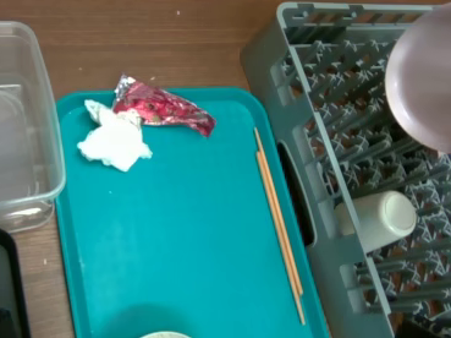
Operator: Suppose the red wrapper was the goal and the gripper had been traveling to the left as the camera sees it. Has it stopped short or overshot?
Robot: stopped short
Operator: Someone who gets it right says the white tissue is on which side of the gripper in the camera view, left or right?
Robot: left
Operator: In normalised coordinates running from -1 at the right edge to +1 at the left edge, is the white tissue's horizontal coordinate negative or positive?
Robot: positive
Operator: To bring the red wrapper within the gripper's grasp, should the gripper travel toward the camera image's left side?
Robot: yes
